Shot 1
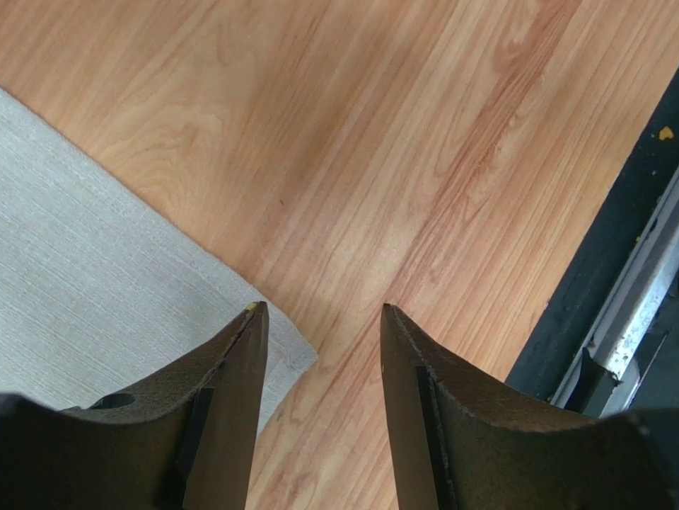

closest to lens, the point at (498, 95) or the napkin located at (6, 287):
The napkin located at (6, 287).
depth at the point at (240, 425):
9.7 cm.
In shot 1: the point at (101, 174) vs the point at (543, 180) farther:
The point at (543, 180).
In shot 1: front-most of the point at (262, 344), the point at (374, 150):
The point at (262, 344).
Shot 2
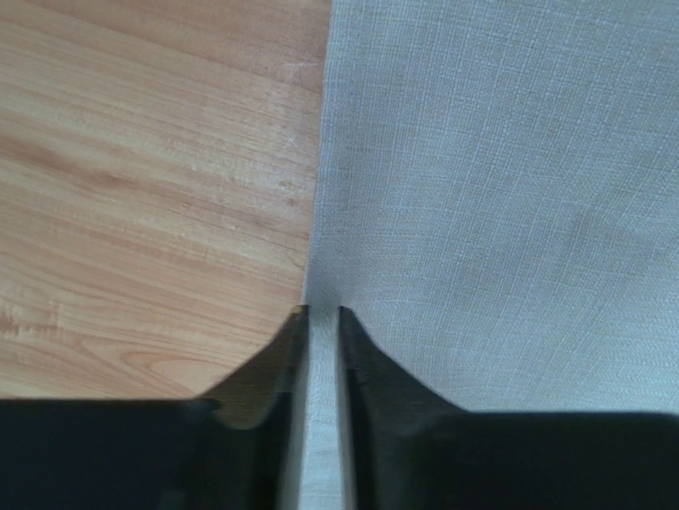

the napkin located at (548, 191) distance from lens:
14.5 cm.
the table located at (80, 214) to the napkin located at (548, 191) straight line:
16.4 cm.
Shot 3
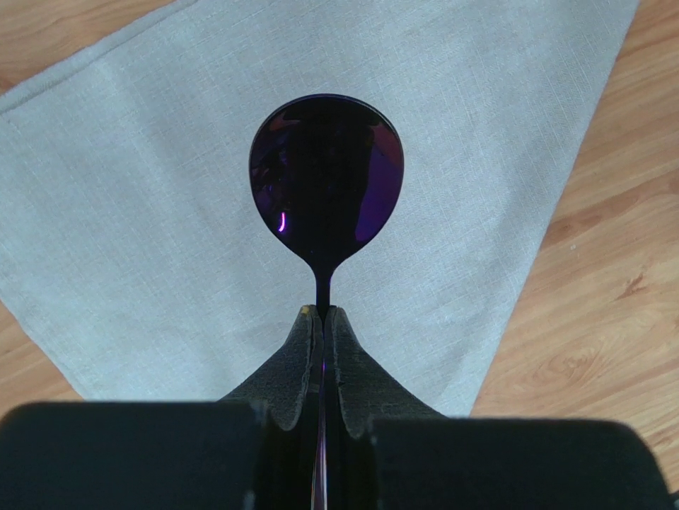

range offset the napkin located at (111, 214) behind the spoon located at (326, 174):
12.1 cm.
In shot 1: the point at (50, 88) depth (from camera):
17.3 cm.
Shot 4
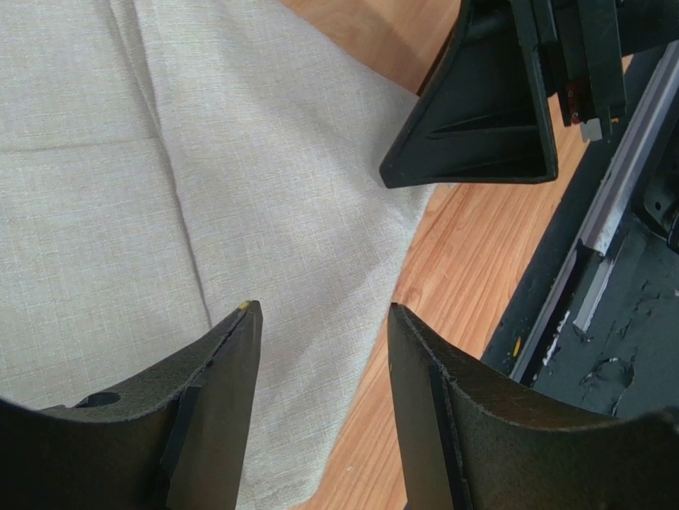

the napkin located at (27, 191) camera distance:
18.7 cm.
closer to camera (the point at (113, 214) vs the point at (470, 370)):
The point at (470, 370).
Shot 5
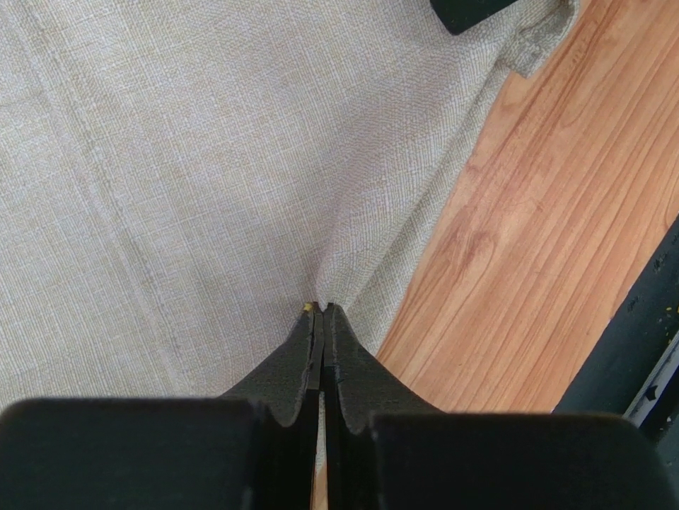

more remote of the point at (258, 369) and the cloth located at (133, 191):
The cloth located at (133, 191).
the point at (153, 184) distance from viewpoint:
16.1 cm.
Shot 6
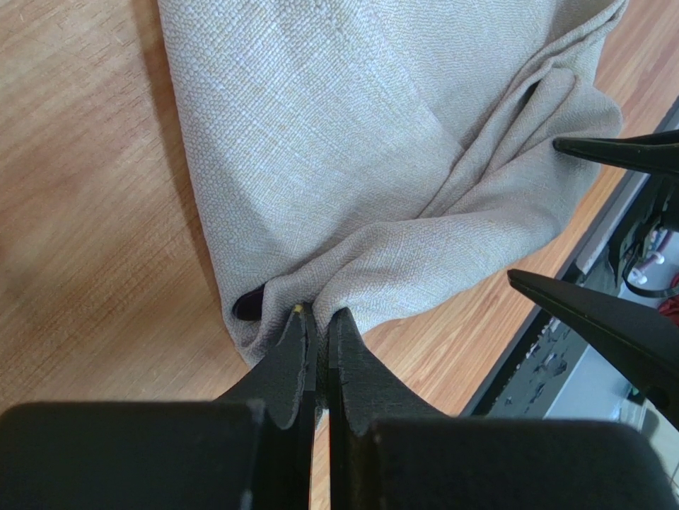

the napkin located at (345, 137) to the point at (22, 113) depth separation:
5.9 cm.
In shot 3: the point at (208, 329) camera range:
26.8 cm.
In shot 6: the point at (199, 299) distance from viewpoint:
13.0 cm.
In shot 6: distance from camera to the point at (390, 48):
14.6 cm.
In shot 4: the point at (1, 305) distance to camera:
17.8 cm.
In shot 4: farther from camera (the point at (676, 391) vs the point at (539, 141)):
The point at (676, 391).
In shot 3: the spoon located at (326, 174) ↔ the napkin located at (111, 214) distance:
16.9 cm.
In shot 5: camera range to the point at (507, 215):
16.7 cm.
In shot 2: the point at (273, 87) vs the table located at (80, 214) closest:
The point at (273, 87).
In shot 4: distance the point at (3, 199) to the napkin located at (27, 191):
0.9 cm.
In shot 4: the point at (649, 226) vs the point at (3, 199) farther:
The point at (649, 226).
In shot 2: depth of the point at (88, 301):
18.8 cm.
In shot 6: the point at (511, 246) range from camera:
18.8 cm.
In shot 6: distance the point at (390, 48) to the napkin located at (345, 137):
3.2 cm.
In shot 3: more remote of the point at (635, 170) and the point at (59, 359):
The point at (635, 170).
